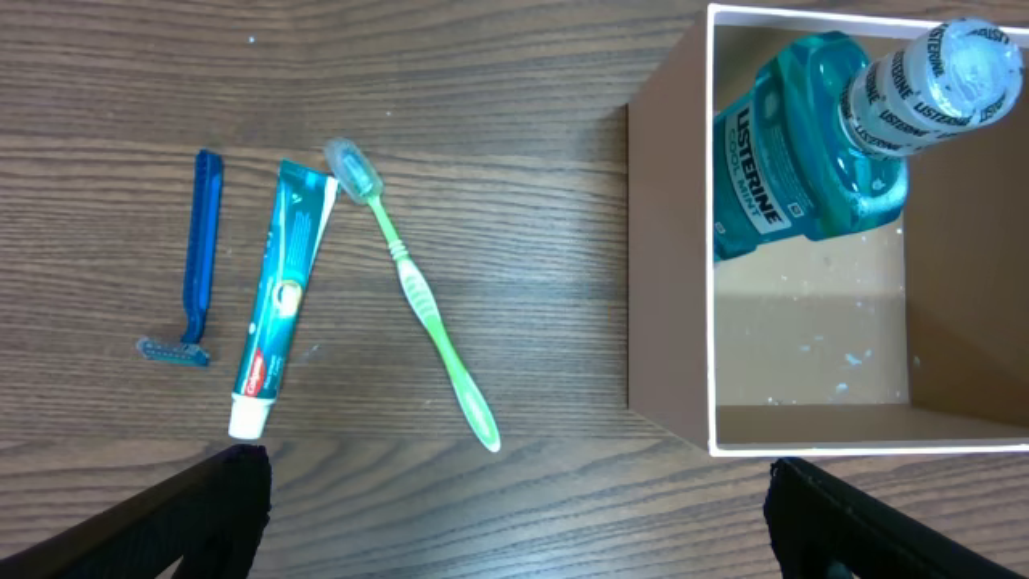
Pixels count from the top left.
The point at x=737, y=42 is 8.0cm above the table.
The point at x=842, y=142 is 13.3cm above the table.
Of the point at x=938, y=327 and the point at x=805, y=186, the point at x=938, y=327 is lower.
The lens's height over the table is 29.8cm.
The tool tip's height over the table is 20.2cm.
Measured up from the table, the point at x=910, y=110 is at 16.1cm.
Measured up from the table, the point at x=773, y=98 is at 11.7cm.
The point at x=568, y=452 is 0.0cm above the table.
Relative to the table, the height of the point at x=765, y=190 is 10.3cm.
